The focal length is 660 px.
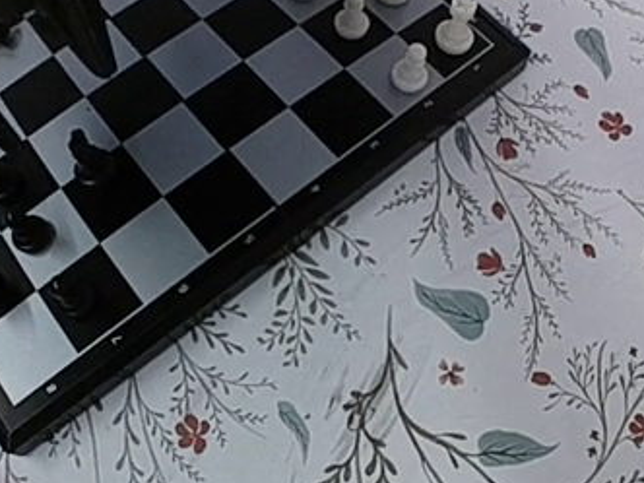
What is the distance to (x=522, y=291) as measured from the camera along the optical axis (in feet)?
0.874

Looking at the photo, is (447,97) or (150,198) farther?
(447,97)

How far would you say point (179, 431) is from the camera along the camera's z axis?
0.242 metres

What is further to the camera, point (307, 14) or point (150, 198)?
point (307, 14)

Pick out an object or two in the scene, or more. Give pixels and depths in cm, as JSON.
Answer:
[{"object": "board", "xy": [243, 130], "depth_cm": 27.0}]

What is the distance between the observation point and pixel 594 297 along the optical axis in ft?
0.874

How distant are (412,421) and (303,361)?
0.048 m

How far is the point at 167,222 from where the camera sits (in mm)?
255

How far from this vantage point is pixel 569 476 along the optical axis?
240 mm

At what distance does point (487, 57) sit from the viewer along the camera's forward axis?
0.944 ft

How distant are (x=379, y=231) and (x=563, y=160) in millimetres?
94

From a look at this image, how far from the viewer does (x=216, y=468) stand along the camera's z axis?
0.238m

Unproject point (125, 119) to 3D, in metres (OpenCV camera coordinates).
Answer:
(-0.084, -0.052, 0.270)

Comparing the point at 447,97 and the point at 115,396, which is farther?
the point at 447,97

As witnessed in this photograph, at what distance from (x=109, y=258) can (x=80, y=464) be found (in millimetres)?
82

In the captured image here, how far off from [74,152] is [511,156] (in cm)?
18.8

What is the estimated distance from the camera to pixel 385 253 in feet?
0.888

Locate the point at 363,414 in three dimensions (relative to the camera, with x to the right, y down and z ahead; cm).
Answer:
(1.6, 6.6, 24.7)
